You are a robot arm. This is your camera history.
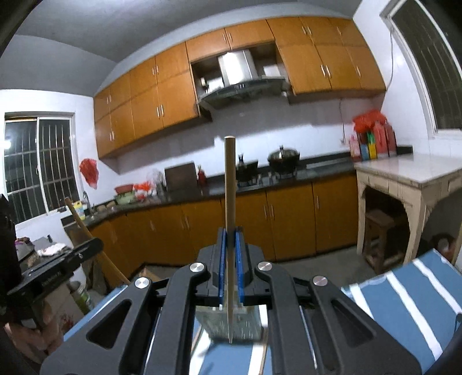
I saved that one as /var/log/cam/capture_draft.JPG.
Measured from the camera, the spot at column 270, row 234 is 147 cm away.
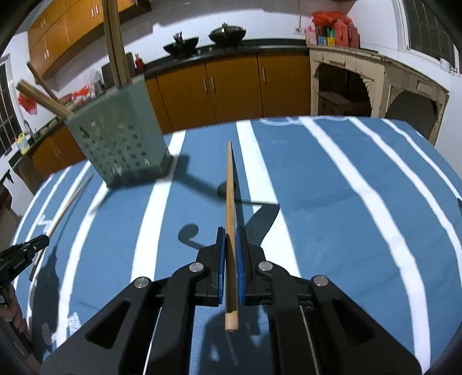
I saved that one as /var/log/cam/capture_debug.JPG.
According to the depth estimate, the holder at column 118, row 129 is 19 cm from the camera.
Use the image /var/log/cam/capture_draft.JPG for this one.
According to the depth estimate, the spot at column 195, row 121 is 177 cm from the camera.
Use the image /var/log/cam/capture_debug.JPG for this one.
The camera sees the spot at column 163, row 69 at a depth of 104 cm.
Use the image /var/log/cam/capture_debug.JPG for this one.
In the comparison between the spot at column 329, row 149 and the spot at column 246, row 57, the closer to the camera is the spot at column 329, row 149.
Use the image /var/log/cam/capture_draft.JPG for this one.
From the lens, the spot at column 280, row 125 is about 181 cm away.
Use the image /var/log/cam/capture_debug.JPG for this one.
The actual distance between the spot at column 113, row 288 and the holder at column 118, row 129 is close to 19 cm.
